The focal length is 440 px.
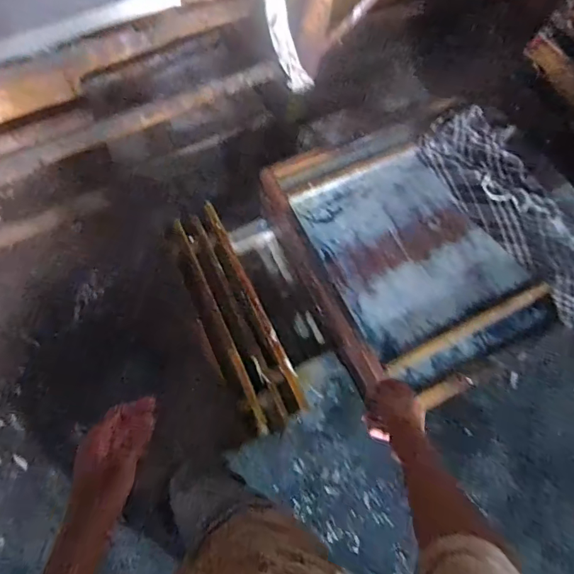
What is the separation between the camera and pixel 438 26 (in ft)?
6.713

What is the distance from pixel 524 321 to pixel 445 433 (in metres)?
0.725

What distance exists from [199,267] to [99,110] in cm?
83.2

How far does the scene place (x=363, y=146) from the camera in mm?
1022

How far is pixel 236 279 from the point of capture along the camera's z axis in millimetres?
978

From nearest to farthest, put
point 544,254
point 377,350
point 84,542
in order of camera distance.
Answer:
point 84,542, point 377,350, point 544,254

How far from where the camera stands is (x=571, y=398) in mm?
1451

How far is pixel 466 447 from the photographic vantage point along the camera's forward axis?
1.526m

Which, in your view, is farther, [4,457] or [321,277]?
[4,457]

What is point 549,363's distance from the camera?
145.7 centimetres

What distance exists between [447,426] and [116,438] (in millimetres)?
1297

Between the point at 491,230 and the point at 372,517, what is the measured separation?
2.709 feet

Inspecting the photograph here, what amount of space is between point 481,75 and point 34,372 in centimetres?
233.3

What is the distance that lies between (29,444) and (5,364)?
0.249m

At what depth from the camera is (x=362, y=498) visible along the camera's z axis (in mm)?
1344

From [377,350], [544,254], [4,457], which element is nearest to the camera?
[377,350]

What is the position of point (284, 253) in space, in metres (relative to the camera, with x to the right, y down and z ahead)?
(-0.012, -0.093, 1.087)

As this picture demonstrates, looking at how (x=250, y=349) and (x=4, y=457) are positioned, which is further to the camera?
(x=4, y=457)

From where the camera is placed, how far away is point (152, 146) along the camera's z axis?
4.309ft

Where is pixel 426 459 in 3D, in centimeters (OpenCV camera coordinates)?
(16.6, 20.2, 61.4)

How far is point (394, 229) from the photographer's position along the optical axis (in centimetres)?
97.4

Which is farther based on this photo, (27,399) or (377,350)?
(27,399)

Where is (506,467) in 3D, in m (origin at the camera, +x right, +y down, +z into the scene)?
(0.621, 0.492, 1.462)
